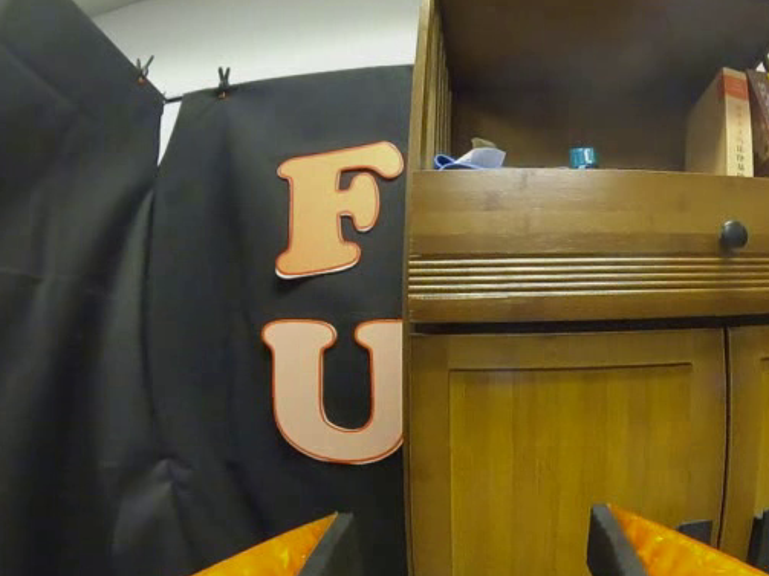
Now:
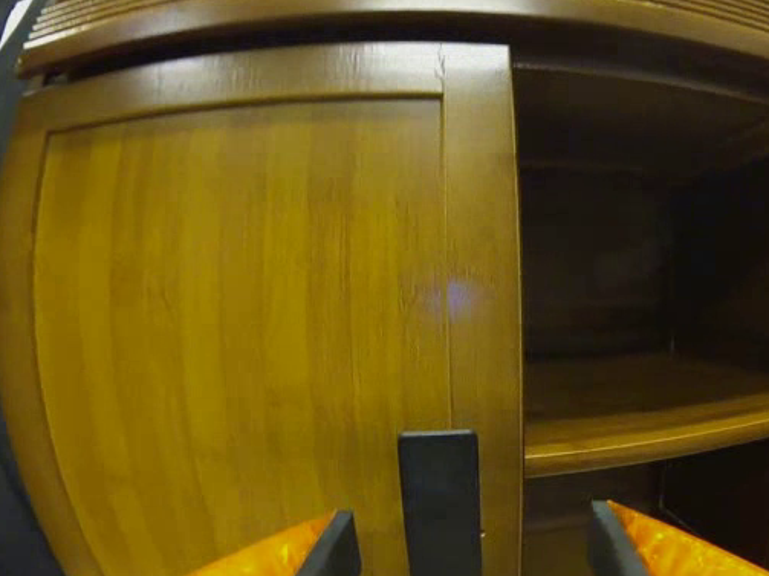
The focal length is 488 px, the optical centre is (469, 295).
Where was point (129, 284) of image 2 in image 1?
[530, 468]
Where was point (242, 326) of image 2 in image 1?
[597, 486]
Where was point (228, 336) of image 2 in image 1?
[589, 492]
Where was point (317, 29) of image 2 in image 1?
[634, 323]
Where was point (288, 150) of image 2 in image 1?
[624, 397]
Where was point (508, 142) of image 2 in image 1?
[726, 387]
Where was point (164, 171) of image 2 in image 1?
[552, 407]
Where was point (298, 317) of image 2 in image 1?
[627, 480]
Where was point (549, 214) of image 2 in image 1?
hidden
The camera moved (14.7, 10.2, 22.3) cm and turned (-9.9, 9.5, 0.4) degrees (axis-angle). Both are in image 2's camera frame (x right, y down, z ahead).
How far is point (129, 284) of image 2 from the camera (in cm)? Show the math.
Same point in image 1: (530, 468)
Lens distortion: too large to triangulate
Depth by eye ≈ 19.2 cm
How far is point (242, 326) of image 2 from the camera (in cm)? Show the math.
Same point in image 1: (597, 486)
Lens distortion: too large to triangulate
Depth by eye ≈ 20.3 cm
